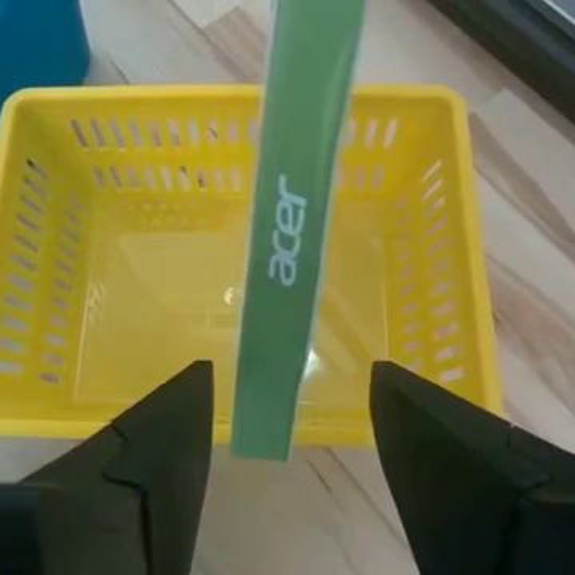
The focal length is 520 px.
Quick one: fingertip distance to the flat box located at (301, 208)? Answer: About 3.7 centimetres.
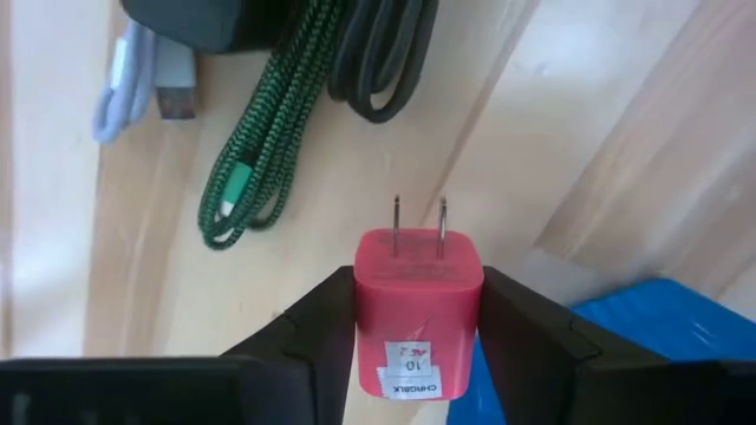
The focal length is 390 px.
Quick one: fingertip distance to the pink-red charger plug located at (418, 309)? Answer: About 1.9 centimetres.
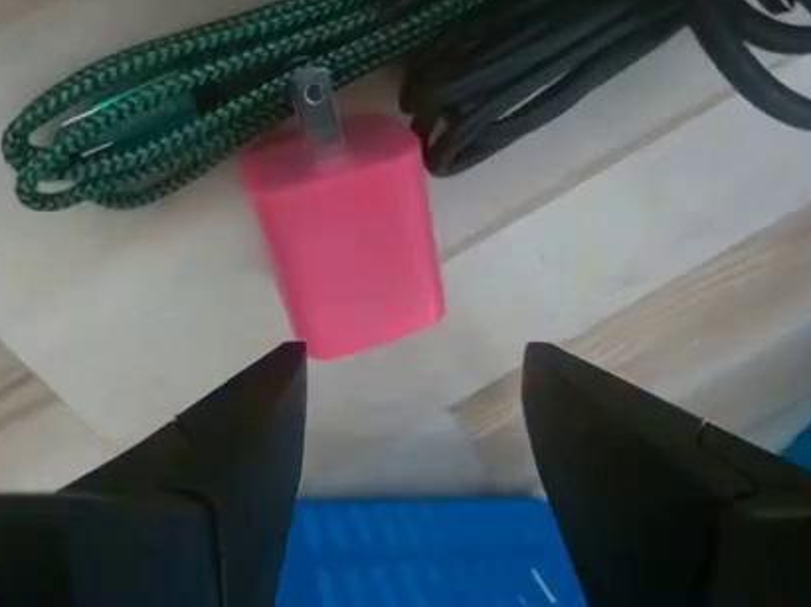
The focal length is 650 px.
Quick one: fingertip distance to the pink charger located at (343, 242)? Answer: About 2.6 centimetres.
